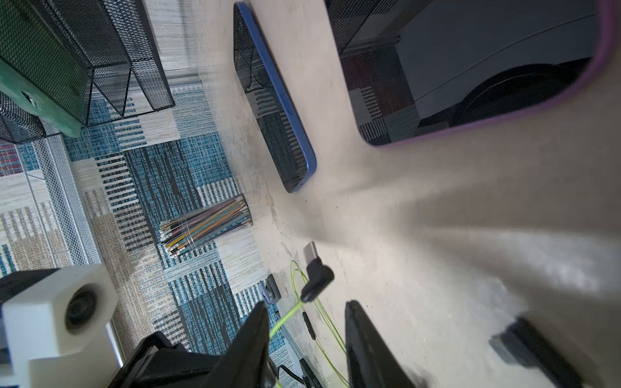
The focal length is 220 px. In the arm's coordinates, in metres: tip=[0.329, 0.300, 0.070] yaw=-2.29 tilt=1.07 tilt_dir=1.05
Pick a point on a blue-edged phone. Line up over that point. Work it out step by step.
Blue-edged phone: at (277, 117)
Where the gripper would land: (399, 261)
Offset right in the picture ≈ -0.132 m
Offset up in the picture ≈ 0.035 m
Picture right, in the arm's axes = (cos(yaw), sin(yaw)) = (cos(-2.29), sin(-2.29)) = (-0.659, -0.752)
Picture up, in the arm's axes = (-sin(yaw), cos(yaw)) = (0.752, -0.659)
Move = offset right · picture right + offset up · picture up = -0.132 · (-0.659, -0.752) + 0.035 · (0.752, -0.659) = (0.113, 0.076) m
Target = tip + move = (0.329, 0.300) + (0.113, 0.076) = (0.442, 0.376) m
Length of the move = √(0.113² + 0.076²) = 0.136 m
Lined up already (within 0.02 m)? 0.136 ≥ 0.02, so no
